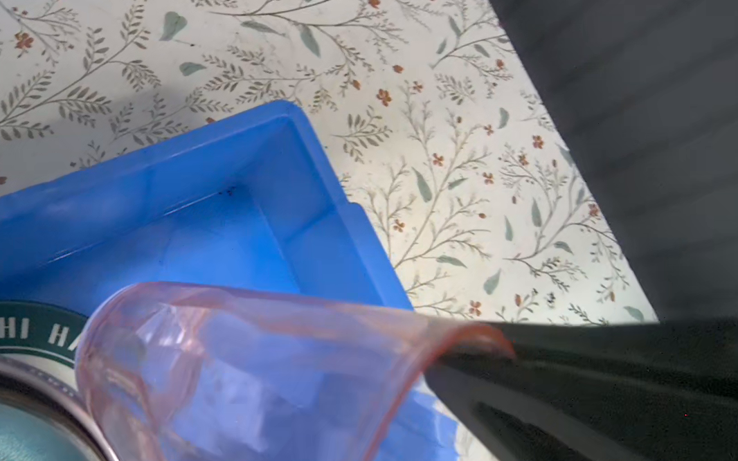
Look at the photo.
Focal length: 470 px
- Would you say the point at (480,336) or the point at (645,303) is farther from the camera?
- That's the point at (645,303).
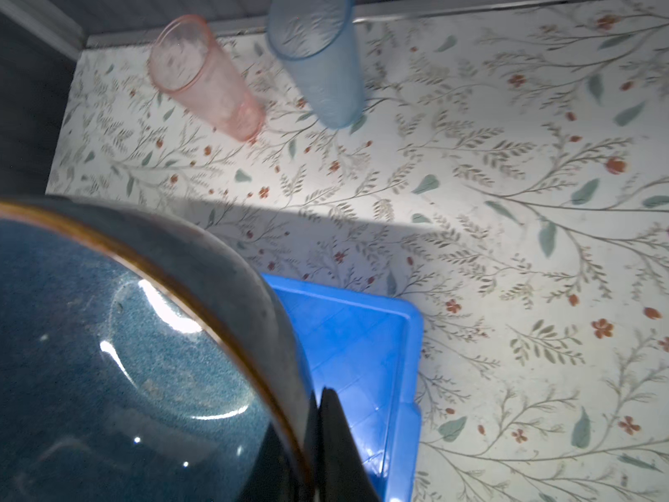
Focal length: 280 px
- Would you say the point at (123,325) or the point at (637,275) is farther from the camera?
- That's the point at (637,275).
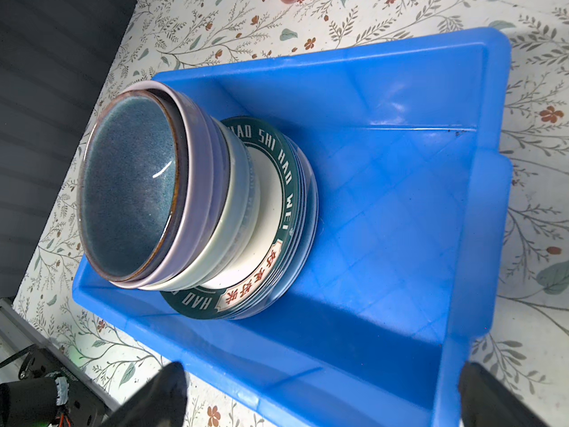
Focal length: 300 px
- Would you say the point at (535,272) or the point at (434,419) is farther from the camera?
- That's the point at (535,272).
